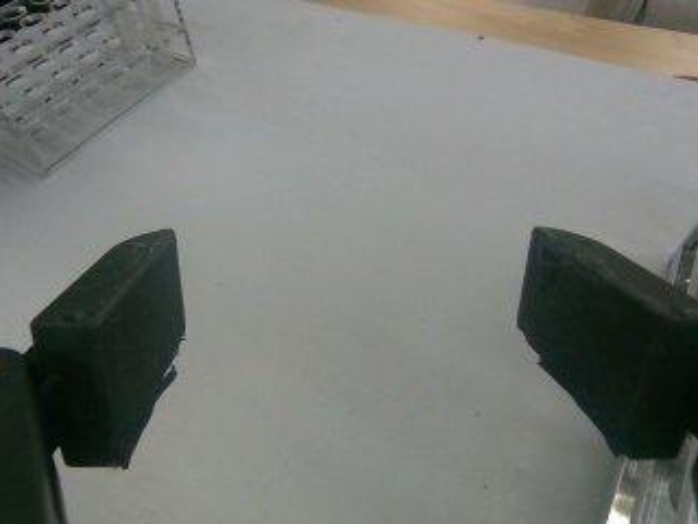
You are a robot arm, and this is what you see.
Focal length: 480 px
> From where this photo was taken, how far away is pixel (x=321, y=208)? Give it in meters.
0.279 m
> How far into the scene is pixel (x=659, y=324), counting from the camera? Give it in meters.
0.072 m
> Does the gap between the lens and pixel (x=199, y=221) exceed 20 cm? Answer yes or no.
yes
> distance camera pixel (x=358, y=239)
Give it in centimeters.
26.4 cm
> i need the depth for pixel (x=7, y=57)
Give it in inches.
10.7 in
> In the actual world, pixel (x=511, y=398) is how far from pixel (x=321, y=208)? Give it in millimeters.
143 mm
